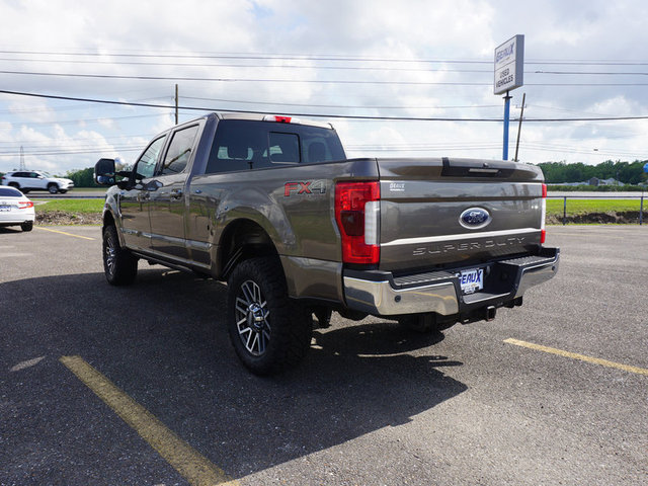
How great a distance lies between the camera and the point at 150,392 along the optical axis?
337cm

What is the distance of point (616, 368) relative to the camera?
150 inches

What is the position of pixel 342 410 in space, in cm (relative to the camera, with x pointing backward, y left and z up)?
(-310, -12, -107)

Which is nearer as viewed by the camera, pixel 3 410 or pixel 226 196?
pixel 3 410

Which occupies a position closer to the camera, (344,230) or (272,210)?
(344,230)

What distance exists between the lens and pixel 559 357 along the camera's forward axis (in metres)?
4.05

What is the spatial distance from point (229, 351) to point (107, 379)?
3.26 ft

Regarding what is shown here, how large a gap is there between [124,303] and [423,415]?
4.17 metres

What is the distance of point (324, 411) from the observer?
10.1ft

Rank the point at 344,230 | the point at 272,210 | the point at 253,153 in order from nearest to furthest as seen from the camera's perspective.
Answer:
the point at 344,230, the point at 272,210, the point at 253,153

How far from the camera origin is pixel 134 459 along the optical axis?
2.54 meters

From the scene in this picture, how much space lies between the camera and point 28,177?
35.1 meters

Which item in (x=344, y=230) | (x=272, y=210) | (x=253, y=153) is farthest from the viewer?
(x=253, y=153)

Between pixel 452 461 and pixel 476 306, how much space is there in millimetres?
1089

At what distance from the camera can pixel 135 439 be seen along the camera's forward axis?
2732 millimetres

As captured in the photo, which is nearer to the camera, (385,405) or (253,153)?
(385,405)

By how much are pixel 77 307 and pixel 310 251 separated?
3807 mm

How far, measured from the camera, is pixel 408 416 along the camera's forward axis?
3027 millimetres

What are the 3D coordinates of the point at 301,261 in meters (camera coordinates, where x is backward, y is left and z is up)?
(-3.22, 0.15, -0.12)

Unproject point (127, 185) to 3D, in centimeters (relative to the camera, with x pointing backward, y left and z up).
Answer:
(-606, 245, 71)

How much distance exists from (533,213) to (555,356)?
1.22m

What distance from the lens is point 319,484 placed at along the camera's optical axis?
7.66 feet

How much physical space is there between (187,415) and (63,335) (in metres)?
2.27
